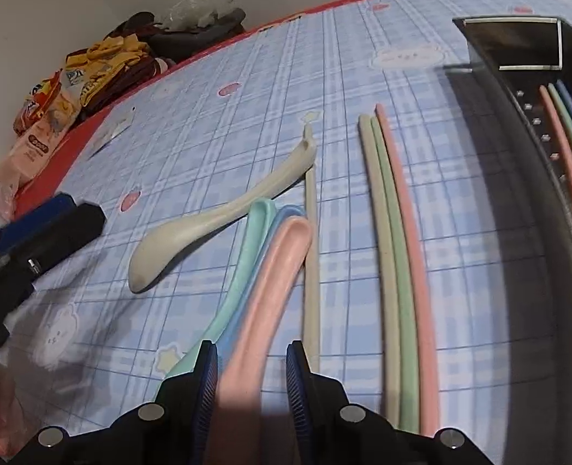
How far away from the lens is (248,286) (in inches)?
6.23

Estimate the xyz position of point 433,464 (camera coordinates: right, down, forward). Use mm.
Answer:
(35, 50, 57)

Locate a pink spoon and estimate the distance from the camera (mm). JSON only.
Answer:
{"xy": [273, 283], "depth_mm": 146}

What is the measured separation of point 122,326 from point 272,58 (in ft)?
1.060

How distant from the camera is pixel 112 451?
54 millimetres

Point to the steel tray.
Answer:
(505, 23)

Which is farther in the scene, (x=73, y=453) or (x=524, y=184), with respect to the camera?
(x=524, y=184)

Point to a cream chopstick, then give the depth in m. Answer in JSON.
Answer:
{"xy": [311, 255], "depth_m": 0.162}

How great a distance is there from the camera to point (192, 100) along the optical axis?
37.2cm

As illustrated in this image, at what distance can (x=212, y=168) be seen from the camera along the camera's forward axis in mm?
253

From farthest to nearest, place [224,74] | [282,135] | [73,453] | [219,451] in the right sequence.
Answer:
1. [224,74]
2. [282,135]
3. [219,451]
4. [73,453]

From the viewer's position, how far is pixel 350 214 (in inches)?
6.72

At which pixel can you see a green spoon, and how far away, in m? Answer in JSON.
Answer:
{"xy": [246, 255], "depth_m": 0.170}

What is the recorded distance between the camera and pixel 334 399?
0.084 meters

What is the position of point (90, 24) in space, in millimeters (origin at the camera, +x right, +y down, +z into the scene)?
(-670, -781, 891)

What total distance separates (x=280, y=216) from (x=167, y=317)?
0.281ft

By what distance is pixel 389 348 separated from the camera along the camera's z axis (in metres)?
0.119

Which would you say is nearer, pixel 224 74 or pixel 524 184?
pixel 524 184

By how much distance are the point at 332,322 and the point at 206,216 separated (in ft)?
0.340

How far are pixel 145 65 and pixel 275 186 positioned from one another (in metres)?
0.755

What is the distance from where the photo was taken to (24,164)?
56.4 centimetres

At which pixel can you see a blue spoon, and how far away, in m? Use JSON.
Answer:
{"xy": [279, 222], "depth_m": 0.165}
